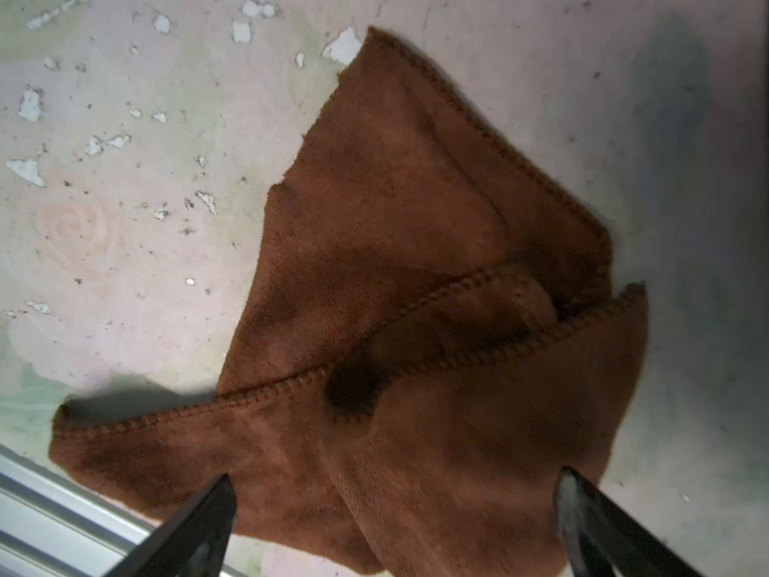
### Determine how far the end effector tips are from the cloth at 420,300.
6.7 cm.

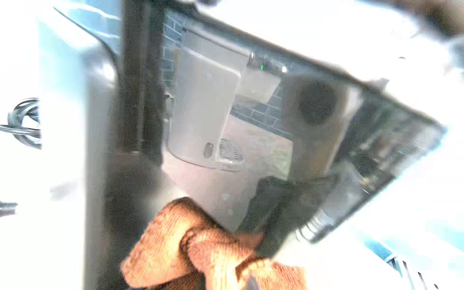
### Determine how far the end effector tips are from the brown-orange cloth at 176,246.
3.6 cm.

